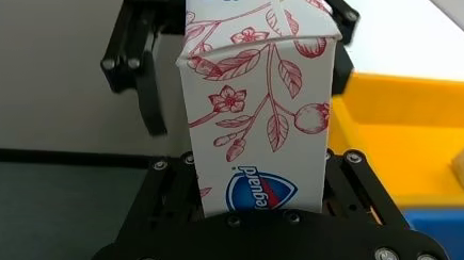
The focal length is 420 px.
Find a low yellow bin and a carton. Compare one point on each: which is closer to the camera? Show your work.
Low yellow bin: at (411, 125), depth ≈ 49.4 cm
Carton: at (256, 58), depth ≈ 9.9 cm
Comparison: 9.9 < 49.4
Closer: carton
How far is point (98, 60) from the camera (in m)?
1.007
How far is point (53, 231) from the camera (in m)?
1.030
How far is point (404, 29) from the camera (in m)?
0.756
